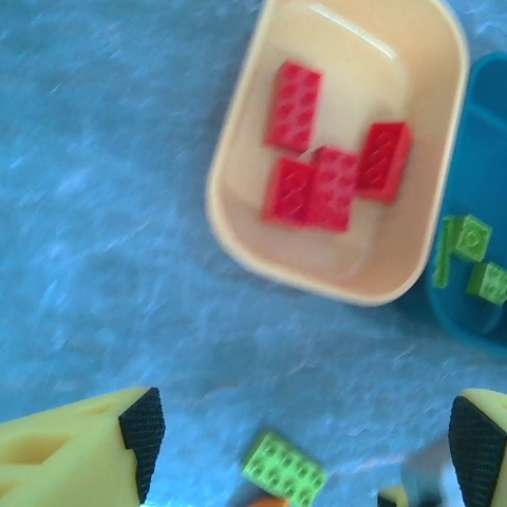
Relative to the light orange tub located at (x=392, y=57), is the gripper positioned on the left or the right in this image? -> left
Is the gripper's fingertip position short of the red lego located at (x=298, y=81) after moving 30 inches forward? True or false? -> false
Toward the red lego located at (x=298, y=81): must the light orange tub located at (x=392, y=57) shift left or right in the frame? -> left
